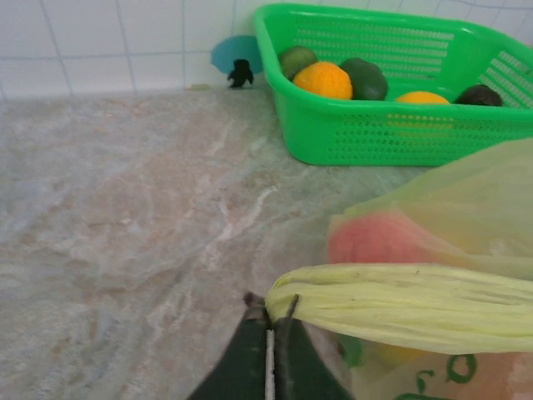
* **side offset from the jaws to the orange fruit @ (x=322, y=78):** right: 6.1 centimetres
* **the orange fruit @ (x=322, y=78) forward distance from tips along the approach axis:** 31.5 centimetres
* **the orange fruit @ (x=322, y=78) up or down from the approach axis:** up
